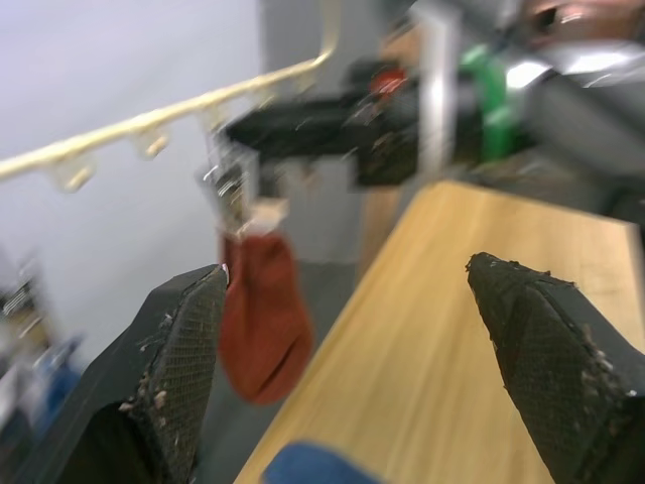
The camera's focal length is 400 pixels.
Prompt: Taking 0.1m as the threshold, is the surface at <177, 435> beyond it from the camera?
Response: no

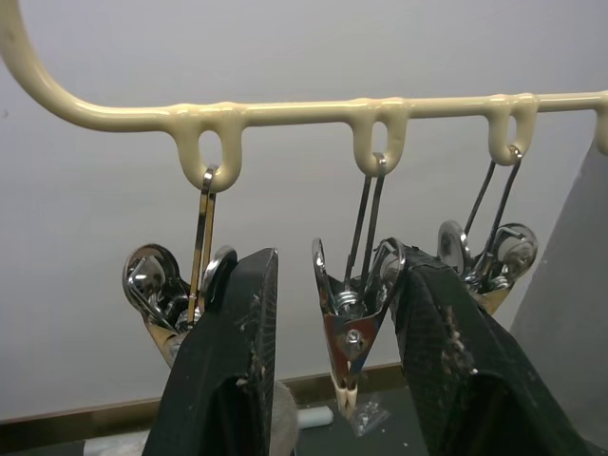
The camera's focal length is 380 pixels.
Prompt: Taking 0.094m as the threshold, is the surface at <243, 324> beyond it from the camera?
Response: no

